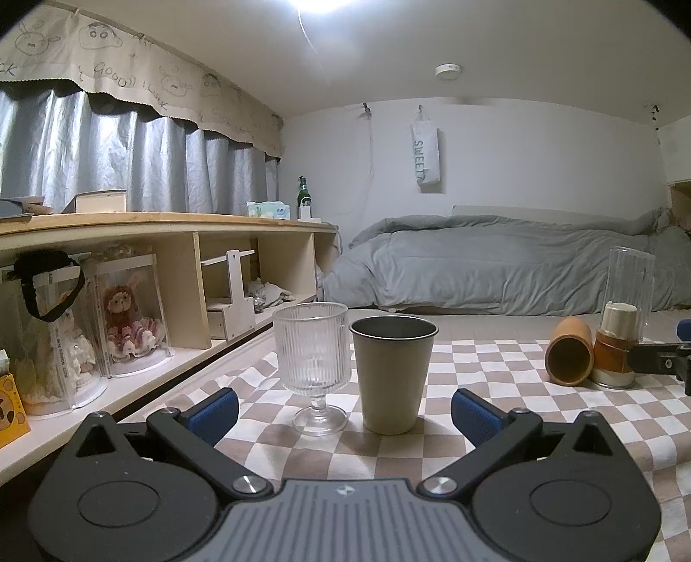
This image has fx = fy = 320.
[request] closer one? the point at (447, 549) / the point at (545, 94)
Format: JSON
[reply] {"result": "point at (447, 549)"}
[request] At which pixel can you see an upright metal cup, and how far away, in centimetres? Format: JSON
[reply] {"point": [392, 374], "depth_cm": 28.1}
